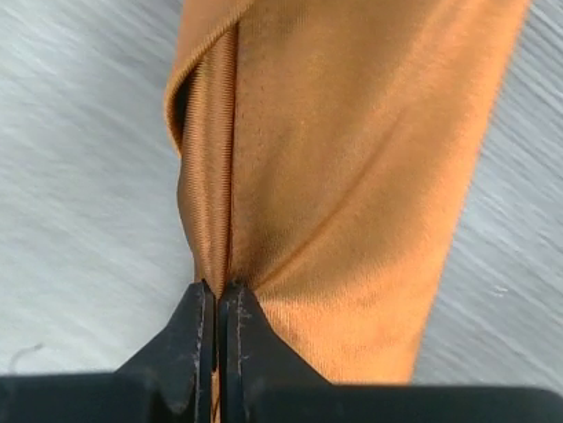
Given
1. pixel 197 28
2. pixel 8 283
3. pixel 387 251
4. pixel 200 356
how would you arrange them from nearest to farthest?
pixel 200 356, pixel 197 28, pixel 387 251, pixel 8 283

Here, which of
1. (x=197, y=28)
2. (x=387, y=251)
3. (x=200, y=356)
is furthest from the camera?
(x=387, y=251)

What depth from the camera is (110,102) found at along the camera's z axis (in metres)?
0.154

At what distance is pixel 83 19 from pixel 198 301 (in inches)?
3.35

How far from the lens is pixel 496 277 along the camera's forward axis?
17.1 cm

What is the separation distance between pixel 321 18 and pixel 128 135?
64 mm

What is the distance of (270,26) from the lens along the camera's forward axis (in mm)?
133

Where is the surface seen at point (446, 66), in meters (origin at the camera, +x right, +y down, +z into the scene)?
(0.041, -0.036, 0.140)

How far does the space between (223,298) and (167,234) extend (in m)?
0.045

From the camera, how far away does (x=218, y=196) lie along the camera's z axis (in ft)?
0.431

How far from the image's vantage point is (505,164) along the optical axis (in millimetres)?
160

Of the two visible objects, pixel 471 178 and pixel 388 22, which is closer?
pixel 388 22

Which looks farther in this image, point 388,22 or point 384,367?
point 384,367

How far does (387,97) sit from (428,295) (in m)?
0.063

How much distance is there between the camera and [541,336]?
0.178 m

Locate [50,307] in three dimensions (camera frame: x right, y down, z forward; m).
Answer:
(-0.079, 0.033, 0.176)

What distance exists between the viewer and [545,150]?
0.521ft

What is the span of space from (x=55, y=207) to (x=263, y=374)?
110 millimetres

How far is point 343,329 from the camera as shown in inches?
6.15

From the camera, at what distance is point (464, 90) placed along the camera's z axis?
0.141 meters

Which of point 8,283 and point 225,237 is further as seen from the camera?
point 8,283

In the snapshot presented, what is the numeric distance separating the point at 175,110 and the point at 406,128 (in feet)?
0.194

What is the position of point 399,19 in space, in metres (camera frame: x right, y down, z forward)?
(0.028, -0.046, 0.135)
